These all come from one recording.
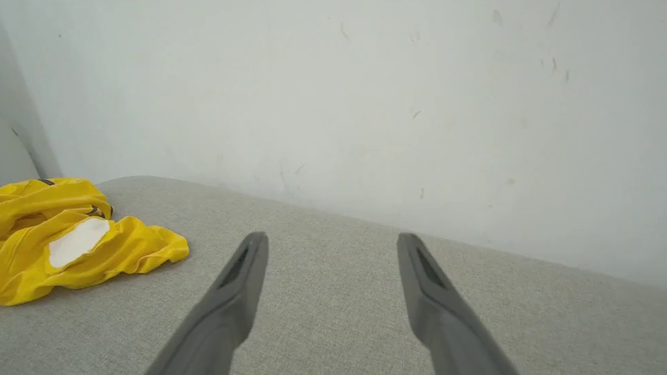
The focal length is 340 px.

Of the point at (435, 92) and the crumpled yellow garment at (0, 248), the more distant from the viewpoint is the point at (435, 92).
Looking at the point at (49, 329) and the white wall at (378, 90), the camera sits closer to the point at (49, 329).
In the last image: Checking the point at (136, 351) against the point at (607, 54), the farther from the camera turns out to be the point at (607, 54).
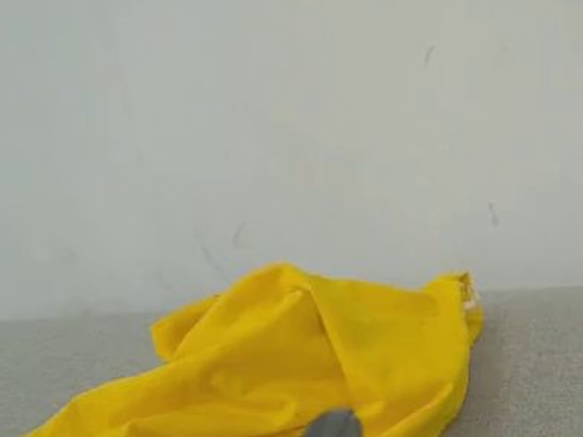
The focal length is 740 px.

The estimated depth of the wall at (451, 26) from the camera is 20.9 inches.
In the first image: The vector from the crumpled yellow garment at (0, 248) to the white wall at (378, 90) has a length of 18.9 inches.
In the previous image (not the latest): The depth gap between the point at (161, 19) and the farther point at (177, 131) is 4.3 inches.
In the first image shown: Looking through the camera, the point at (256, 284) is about 3.6 inches away.
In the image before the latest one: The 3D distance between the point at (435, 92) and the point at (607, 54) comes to 7.8 inches.
